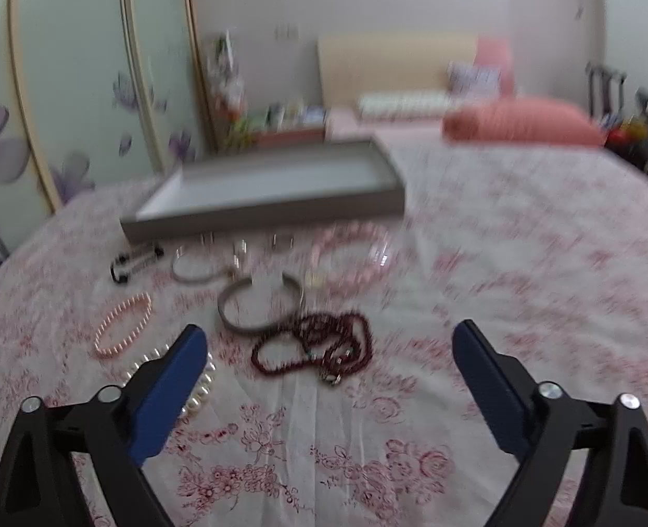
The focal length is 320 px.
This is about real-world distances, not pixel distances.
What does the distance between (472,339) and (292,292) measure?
6.65 inches

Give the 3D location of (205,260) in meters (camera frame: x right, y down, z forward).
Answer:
(-0.114, -0.002, 0.295)

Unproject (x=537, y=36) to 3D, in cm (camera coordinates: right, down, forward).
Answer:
(171.5, -177.0, 164.3)

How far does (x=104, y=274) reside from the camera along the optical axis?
0.29m

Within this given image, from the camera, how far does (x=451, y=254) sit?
0.26 metres

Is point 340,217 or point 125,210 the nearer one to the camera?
point 340,217

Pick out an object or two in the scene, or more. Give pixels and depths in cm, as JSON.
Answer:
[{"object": "silver cuff", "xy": [258, 302], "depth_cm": 24.1}, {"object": "tray", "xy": [269, 205], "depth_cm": 30.7}]

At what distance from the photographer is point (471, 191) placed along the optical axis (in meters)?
0.35

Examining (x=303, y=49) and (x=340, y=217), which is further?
(x=303, y=49)

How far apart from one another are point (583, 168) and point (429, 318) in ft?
1.47

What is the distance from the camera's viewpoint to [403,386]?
0.557 feet

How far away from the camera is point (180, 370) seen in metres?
0.09

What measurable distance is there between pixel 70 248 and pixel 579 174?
76.9 centimetres

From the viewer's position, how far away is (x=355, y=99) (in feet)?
6.58

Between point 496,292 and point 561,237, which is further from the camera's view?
point 561,237

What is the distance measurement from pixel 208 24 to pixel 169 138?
3.250 feet

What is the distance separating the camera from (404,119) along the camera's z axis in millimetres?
1689

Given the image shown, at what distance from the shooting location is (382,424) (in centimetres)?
15.2
